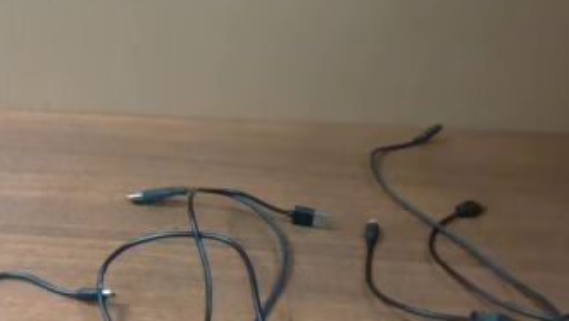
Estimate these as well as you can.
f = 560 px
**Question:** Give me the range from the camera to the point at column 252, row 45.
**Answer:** 600 mm

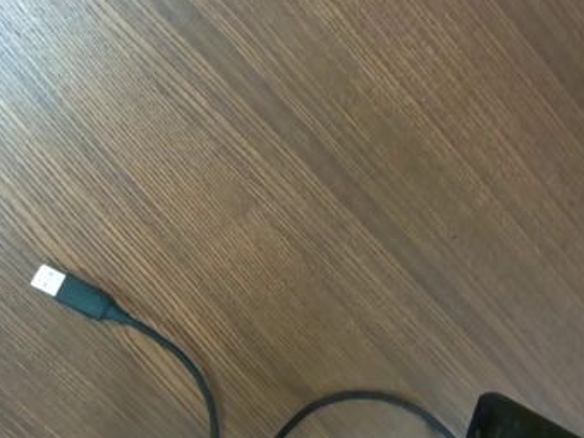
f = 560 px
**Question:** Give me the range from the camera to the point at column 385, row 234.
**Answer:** 319 mm

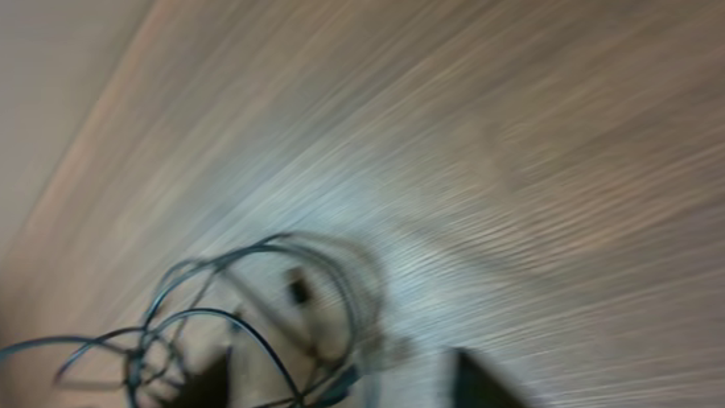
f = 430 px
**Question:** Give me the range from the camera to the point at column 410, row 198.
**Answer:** 288 mm

